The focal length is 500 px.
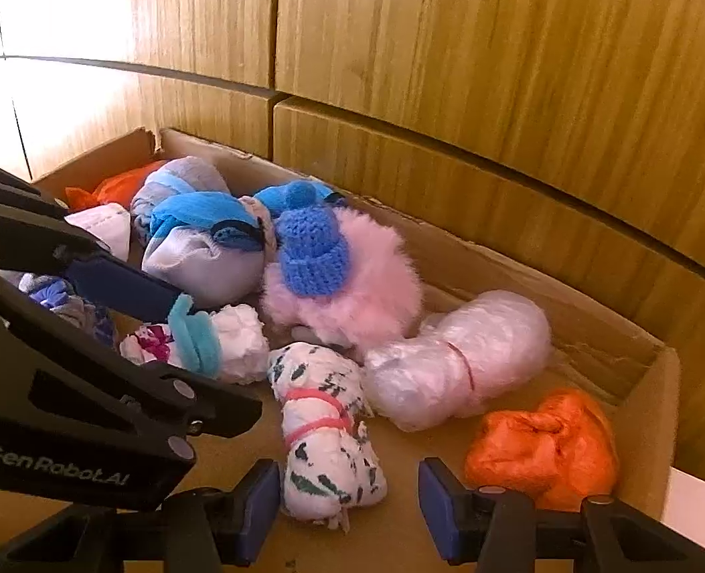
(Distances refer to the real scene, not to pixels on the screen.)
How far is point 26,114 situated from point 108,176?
20.9cm

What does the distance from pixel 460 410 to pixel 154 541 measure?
10.1 centimetres

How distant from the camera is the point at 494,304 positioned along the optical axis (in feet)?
0.512

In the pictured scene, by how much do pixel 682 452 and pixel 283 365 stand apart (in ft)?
0.620

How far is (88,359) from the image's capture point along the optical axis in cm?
8.5

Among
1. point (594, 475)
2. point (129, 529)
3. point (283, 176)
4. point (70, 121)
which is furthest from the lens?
point (70, 121)

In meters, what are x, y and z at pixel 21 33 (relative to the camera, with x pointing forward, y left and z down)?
(0.287, 0.253, -0.208)

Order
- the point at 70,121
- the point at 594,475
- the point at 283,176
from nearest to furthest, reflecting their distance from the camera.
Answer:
the point at 594,475
the point at 283,176
the point at 70,121

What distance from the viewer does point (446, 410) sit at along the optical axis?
5.69 inches

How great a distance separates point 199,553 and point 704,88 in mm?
181

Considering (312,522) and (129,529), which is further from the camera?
(312,522)

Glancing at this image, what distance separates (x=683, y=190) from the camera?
14.2 cm

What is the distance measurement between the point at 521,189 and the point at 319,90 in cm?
9.4

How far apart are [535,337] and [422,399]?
0.043 metres

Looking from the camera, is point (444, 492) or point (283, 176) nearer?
point (444, 492)

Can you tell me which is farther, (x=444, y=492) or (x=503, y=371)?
(x=503, y=371)

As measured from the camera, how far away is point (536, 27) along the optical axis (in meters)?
0.144

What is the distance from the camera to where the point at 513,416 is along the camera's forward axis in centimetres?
13.8

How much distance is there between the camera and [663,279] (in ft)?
0.533

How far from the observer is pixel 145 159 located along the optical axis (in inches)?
10.14

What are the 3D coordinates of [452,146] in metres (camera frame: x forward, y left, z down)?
(0.190, -0.039, -0.057)

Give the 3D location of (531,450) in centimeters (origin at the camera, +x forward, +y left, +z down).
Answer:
(13.1, -5.2, 4.6)

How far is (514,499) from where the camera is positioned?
8.5cm
